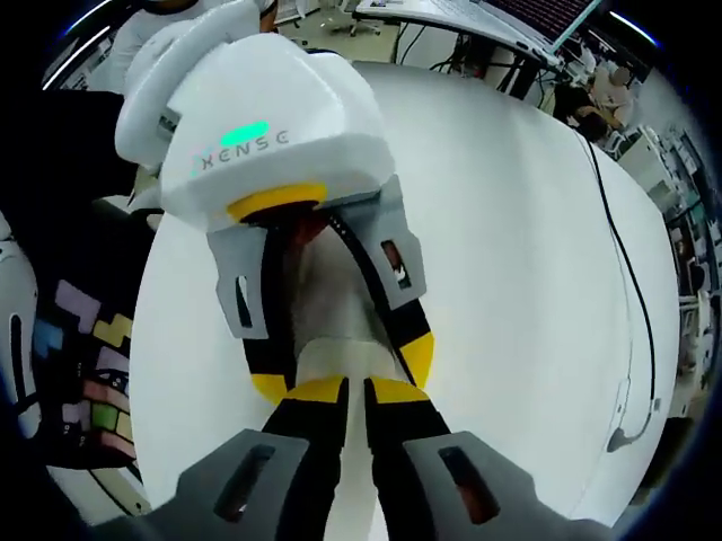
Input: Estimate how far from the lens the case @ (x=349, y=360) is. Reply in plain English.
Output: The case @ (x=349, y=360) appears at a camera distance of 0.128 m.
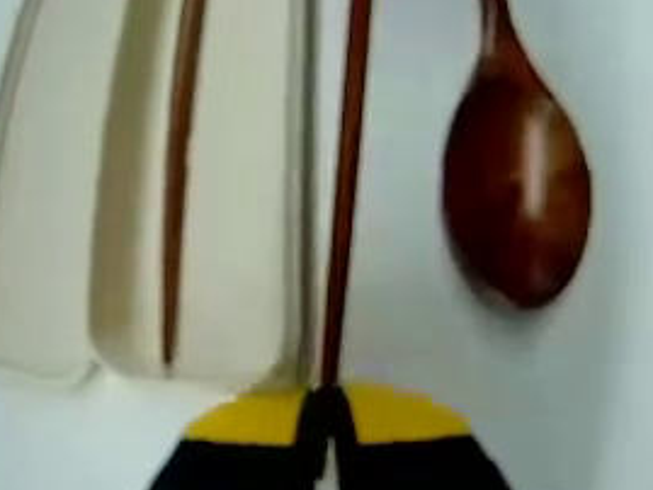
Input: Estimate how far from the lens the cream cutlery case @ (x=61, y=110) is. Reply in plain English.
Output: The cream cutlery case @ (x=61, y=110) appears at a camera distance of 0.149 m.
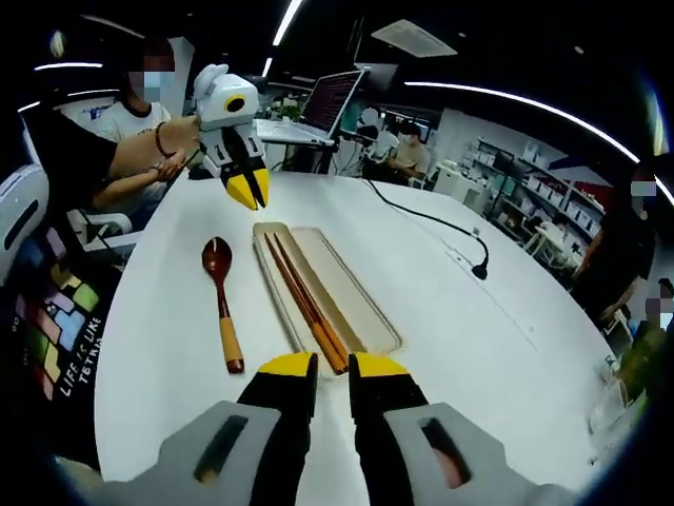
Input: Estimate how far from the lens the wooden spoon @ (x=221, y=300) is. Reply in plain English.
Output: The wooden spoon @ (x=221, y=300) appears at a camera distance of 0.205 m.
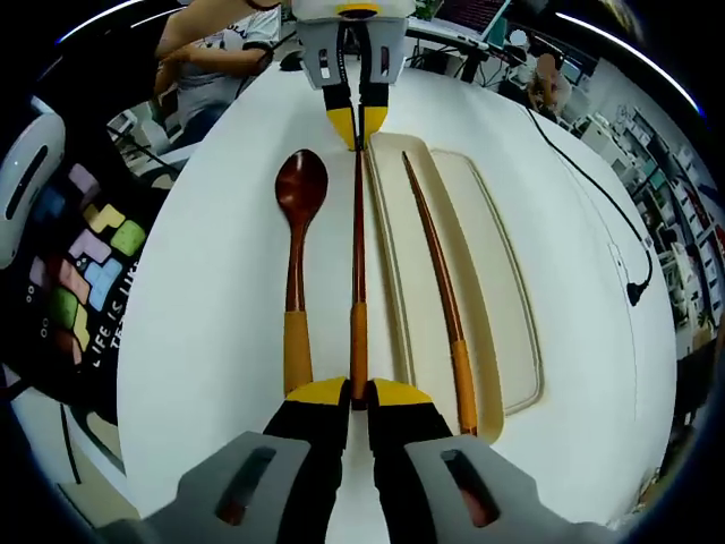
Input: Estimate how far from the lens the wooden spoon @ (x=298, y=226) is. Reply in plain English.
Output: The wooden spoon @ (x=298, y=226) appears at a camera distance of 0.155 m.
